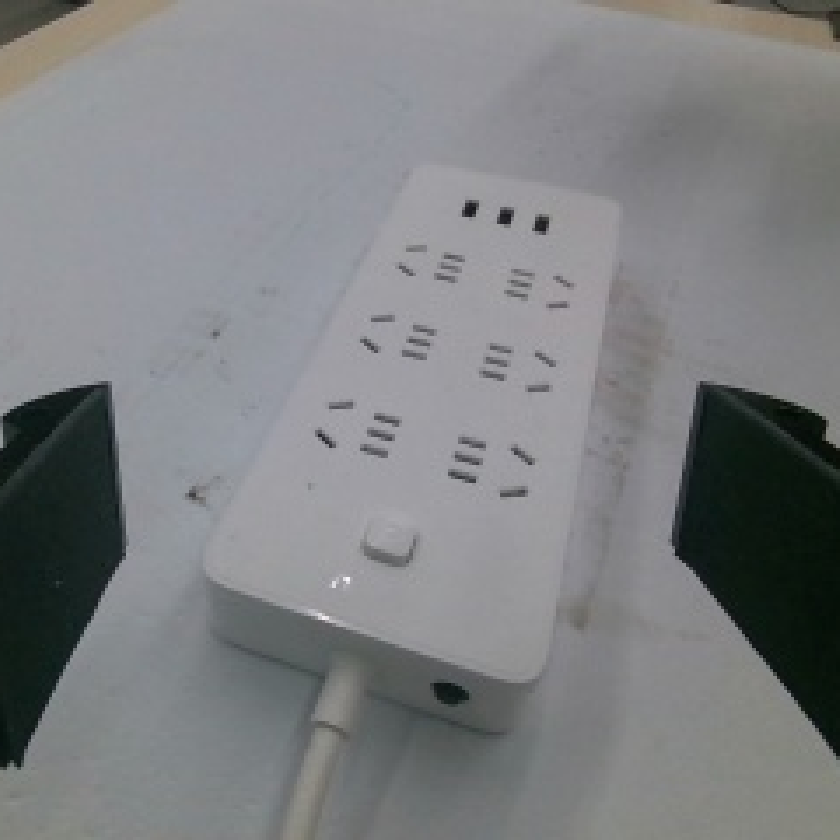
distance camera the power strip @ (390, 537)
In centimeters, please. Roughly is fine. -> about 19 centimeters
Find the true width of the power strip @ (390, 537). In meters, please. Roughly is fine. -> about 0.08 meters
